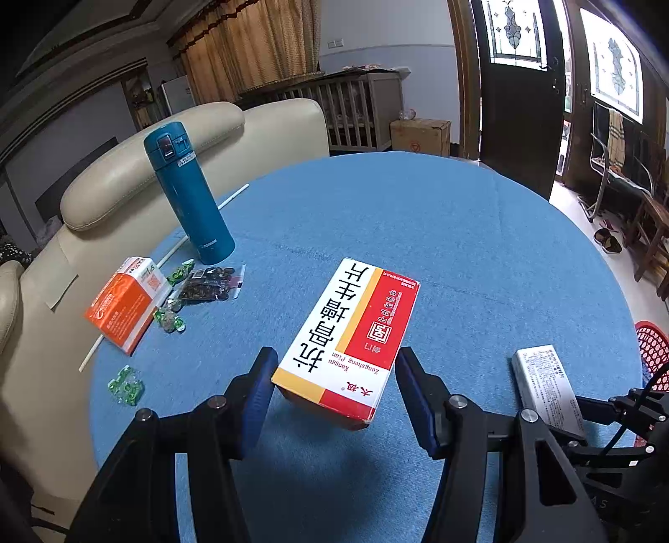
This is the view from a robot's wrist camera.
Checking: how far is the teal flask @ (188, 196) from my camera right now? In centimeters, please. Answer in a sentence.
From the viewpoint of this photo, the teal flask @ (188, 196) is 29.2cm away.

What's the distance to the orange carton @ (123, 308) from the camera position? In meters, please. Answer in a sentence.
The z-distance from the camera to the orange carton @ (123, 308) is 0.255m.

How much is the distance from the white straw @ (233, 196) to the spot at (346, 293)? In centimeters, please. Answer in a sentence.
The distance from the white straw @ (233, 196) to the spot at (346, 293) is 53.2cm.

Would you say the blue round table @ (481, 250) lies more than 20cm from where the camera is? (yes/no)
yes

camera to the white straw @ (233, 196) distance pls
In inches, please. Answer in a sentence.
The white straw @ (233, 196) has a depth from the camera of 21.6in.

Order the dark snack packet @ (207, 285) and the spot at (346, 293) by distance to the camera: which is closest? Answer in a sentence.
When the dark snack packet @ (207, 285) and the spot at (346, 293) are compared by distance to the camera, the closer is the spot at (346, 293).

